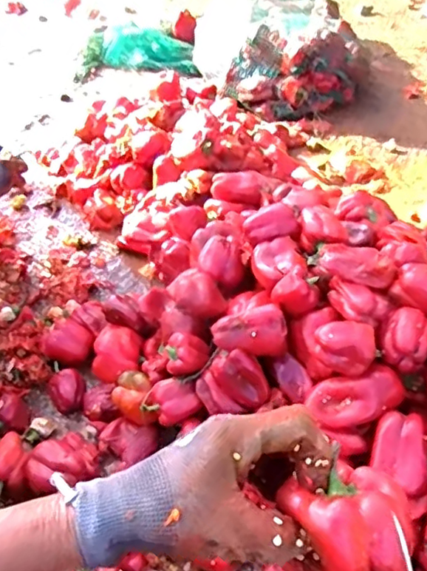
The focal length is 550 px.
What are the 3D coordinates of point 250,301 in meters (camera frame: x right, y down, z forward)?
(0.050, 0.022, 0.758)

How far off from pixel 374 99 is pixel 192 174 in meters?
0.52

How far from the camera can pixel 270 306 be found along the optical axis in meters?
0.69

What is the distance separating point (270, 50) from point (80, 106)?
1.433 feet

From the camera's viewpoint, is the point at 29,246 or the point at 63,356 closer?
the point at 63,356

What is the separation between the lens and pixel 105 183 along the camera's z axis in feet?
3.48

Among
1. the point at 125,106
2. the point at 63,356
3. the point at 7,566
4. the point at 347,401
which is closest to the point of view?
the point at 7,566

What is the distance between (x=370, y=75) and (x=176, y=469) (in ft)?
3.93

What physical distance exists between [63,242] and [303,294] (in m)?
0.53

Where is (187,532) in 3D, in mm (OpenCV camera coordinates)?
(-13, 127, 278)

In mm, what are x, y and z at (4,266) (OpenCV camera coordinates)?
(-367, -33, 961)

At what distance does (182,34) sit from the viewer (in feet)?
4.30

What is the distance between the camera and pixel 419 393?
2.279 ft

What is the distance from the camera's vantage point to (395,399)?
66.9 cm

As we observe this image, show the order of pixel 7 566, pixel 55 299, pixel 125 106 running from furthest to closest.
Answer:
pixel 125 106 > pixel 55 299 > pixel 7 566

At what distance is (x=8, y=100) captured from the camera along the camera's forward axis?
112.2cm

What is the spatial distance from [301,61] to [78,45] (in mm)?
533

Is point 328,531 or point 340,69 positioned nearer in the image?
point 328,531

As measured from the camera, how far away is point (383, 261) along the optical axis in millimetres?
681

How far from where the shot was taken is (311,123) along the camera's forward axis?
47.97 inches

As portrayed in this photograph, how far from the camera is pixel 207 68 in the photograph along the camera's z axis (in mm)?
1261

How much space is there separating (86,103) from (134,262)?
1.533 feet

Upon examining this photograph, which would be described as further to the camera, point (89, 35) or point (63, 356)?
point (89, 35)
